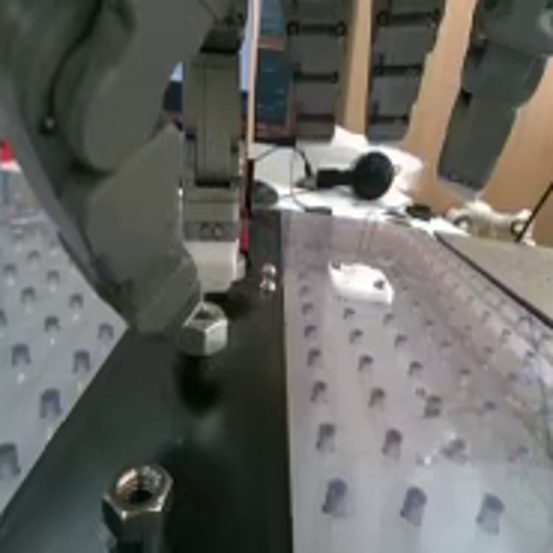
which of the hexagonal metal nut near (x=207, y=330) and the spot at (x=494, y=186) does the camera see from farther away
Tell me briefly.
Answer: the spot at (x=494, y=186)
distance camera the spot at (x=291, y=282)
Answer in a sentence.
Answer: Its depth is about 273 mm.
Which object has the greater depth, the spot at (x=470, y=437) or the spot at (x=402, y=291)? Answer in a sentence.
Answer: The spot at (x=402, y=291) is further away.
the depth at the spot at (x=156, y=503)? Tell me briefly.
Answer: 83 mm, roughly.
How far does the camera sit from the spot at (x=348, y=414)? Tell me briefly.
Answer: Estimated at 156 mm.
distance from camera to the spot at (x=234, y=470)? Tell me briefly.
Answer: 115 mm, roughly.
